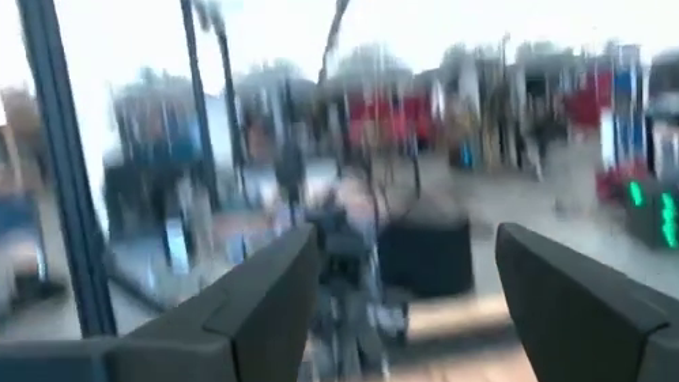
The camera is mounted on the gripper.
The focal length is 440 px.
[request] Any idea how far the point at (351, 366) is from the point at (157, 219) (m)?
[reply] 1.59m
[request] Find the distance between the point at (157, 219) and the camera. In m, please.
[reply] 2.02m
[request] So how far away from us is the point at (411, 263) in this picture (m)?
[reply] 2.67m
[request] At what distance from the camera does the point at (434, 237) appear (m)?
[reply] 2.58m
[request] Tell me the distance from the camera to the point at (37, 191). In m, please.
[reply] 3.93m
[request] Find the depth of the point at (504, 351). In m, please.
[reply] 0.70m
